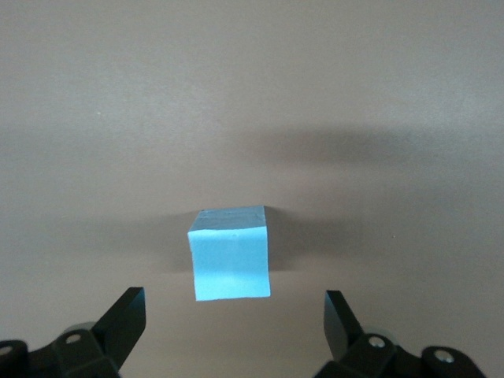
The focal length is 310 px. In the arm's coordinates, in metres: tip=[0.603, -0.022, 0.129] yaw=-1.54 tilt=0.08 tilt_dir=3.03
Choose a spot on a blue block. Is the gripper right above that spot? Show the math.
Blue block: pixel (228, 238)
Where the gripper would land: (242, 257)
Gap right in the image ≈ -0.011 m
Gap up in the image ≈ 0.016 m
Image right, in the arm's axes = (cos(yaw), sin(yaw)) = (cos(-1.54), sin(-1.54)) = (0.031, -1.000)
Image up, in the arm's axes = (-sin(yaw), cos(yaw)) = (1.000, 0.031)
Move = gap right × image right + gap up × image up = -0.011 × (0.031, -1.000) + 0.016 × (1.000, 0.031) = (0.016, 0.011) m
Goal = tip + move = (0.603, -0.022) + (0.016, 0.011) = (0.619, -0.011) m
Length of the move = √(0.016² + 0.011²) = 0.019 m
Lined up (within 0.02 m)? 0.019 < 0.02, so yes
